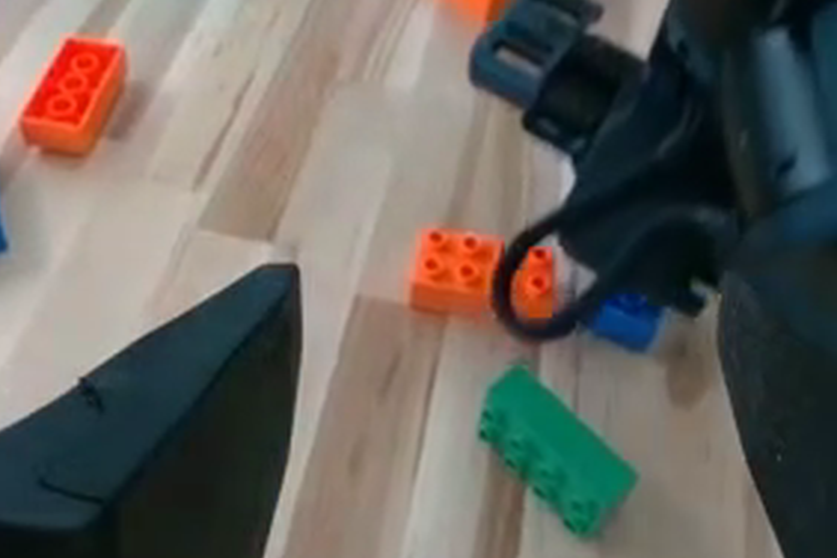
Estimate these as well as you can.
(1) What is the real-world size of the green block at (547, 446) at its longest? Report lengths in millimeters. No need to be exact. Answer in JSON.
Solution: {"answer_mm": 63}
(2) How much jaw opening does the green block at (547, 446) require? Report lengths in millimeters. No need to be exact. Answer in JSON.
Solution: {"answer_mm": 31}
(3) How far apart are the green block at (547, 446) and the red-orange block at (66, 111) in real space, point to point? Report lengths in millimeters. No need to be exact. Answer in JSON.
Solution: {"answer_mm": 279}
(4) In this picture, how far from the camera is the red-orange block at (66, 111)? Report lengths in millimeters. No need to be exact. Answer in JSON.
Solution: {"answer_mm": 469}
